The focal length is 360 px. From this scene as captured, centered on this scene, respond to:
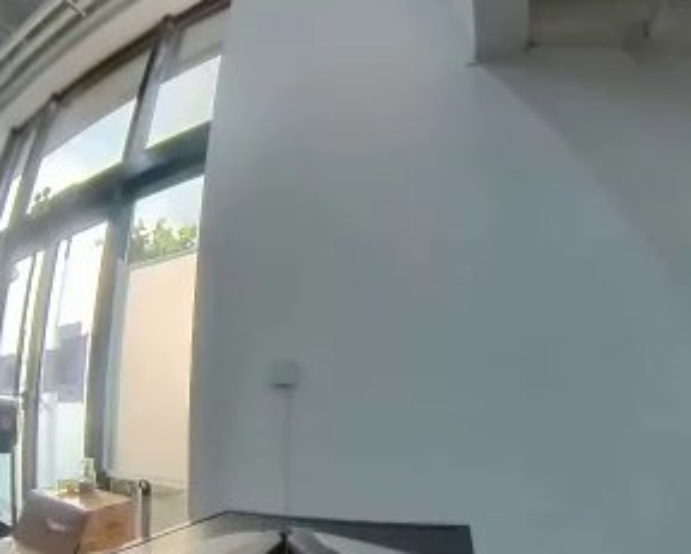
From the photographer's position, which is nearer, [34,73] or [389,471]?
[389,471]

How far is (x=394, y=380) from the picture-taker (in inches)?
41.27

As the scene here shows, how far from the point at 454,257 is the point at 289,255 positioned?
22.07 inches

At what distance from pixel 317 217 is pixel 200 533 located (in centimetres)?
106.2

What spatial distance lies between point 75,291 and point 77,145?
1700 mm

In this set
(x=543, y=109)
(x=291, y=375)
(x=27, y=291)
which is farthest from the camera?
(x=27, y=291)

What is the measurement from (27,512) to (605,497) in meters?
2.21

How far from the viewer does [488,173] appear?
121.1 cm

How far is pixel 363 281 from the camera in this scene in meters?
1.18

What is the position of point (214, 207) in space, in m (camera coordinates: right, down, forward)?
(-0.538, -0.306, 1.474)

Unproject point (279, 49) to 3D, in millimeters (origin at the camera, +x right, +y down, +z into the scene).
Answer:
(-301, -1170, 1745)

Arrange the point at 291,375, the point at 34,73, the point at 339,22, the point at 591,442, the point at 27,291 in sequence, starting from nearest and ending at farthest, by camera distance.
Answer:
the point at 591,442, the point at 291,375, the point at 339,22, the point at 27,291, the point at 34,73

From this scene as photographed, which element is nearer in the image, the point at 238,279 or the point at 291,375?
the point at 291,375

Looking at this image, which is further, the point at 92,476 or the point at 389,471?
the point at 92,476

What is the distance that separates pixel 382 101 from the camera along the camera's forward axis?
143.5 cm

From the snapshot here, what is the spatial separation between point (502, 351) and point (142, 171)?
2295 millimetres

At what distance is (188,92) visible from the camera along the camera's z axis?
8.282ft

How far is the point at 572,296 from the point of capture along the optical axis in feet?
3.31

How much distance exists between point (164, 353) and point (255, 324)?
2.771ft

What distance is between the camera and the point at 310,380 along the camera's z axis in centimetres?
111.2

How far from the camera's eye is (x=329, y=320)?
116.7 centimetres

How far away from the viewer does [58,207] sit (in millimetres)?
2378

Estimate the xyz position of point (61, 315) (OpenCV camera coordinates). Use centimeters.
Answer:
(-196.5, 18.5, 206.1)
